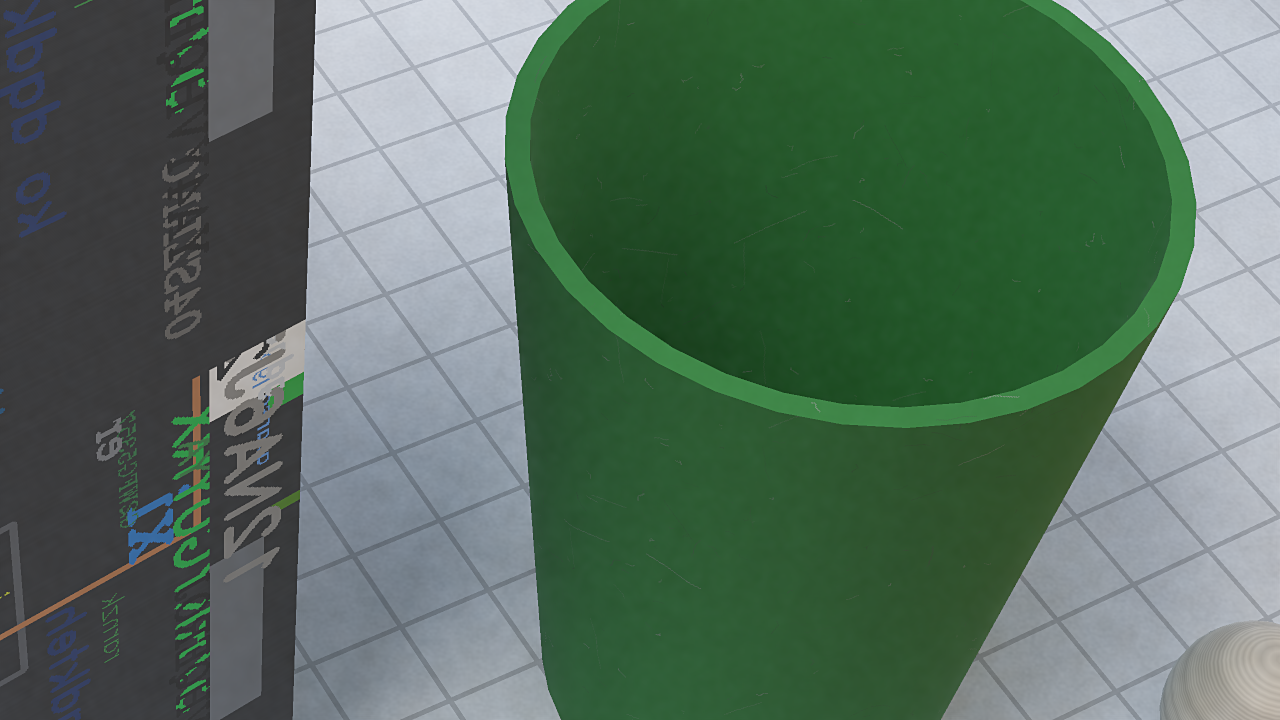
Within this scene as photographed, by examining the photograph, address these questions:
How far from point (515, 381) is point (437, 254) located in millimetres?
29

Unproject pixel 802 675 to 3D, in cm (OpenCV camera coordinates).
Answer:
(2.1, 4.0, 39.1)

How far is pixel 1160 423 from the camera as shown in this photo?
485mm

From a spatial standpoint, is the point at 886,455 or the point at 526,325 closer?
the point at 886,455

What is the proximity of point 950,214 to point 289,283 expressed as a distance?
11.0cm

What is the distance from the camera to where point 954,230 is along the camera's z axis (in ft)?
1.37

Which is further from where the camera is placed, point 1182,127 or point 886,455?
point 1182,127

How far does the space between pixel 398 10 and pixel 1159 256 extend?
0.20m

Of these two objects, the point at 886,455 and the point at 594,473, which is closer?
the point at 886,455

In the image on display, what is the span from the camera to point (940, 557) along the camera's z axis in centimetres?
37.1

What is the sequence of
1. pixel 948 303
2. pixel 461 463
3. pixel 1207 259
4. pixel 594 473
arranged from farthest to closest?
pixel 1207 259 → pixel 461 463 → pixel 948 303 → pixel 594 473

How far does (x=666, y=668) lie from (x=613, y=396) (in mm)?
54

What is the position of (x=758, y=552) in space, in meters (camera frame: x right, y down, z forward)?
(0.014, 0.023, 0.367)

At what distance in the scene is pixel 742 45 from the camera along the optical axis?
404 millimetres

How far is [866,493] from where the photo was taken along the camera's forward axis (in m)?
0.35

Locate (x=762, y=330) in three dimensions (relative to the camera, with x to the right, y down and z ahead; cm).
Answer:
(1.7, -0.4, 43.9)

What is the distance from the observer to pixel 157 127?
309 millimetres

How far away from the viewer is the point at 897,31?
404mm

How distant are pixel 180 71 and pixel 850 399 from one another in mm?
161

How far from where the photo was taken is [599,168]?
402 mm

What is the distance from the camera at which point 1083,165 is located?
1.295 ft

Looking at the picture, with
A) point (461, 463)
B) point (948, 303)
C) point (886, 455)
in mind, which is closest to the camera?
point (886, 455)

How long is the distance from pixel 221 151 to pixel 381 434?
5.96 inches
